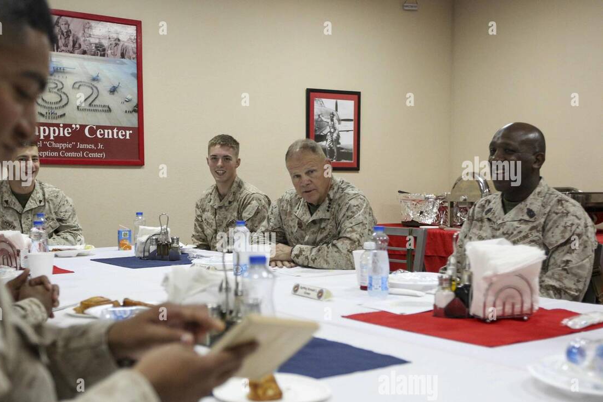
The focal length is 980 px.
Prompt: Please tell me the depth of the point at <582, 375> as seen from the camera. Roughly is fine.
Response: 190 cm.

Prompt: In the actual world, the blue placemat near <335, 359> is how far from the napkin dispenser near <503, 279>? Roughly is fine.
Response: 58 cm.

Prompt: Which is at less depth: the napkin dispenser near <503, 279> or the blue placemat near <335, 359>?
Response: The blue placemat.

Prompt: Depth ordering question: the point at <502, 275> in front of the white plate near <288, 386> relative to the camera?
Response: No.

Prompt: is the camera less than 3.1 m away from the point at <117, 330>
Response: Yes.

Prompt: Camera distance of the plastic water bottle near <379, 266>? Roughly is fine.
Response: 285 cm.

